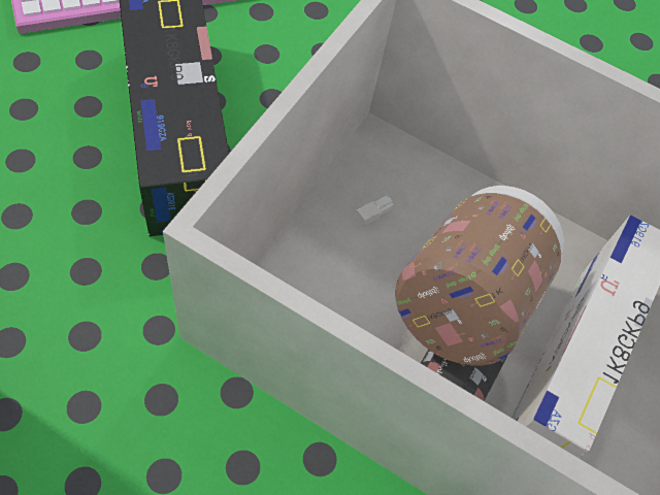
- Which sits closer to the camera, the jar at (481, 275) or the plug at (373, 210), in this frame?
= jar
- Tell me the distance between the camera and the spot at pixel (568, 353). Answer in millimeters. Roughly is fine. Leave out the unit.
= 534
- For this image, determine the depth of the spot at pixel (546, 481). Answer in millimeters. Roughly is fine. Leave out the unit.
= 439
- Estimate the camera's range to the box at (171, 103). Answer in millimeters. Roughly is fine. Leave out the unit.
= 627
- What's farther from the viewpoint: the spot at pixel (192, 381) or the spot at pixel (304, 48)?
= spot at pixel (304, 48)
- For this image, determine the depth of the spot at pixel (442, 29). Answer in millimeters. Roughly is fine. Leave out the unit.
= 615
- In this picture, how far from the camera is the spot at pixel (384, 290)? Answer in millimeters. Roughly is fine. Leave out the unit.
= 650
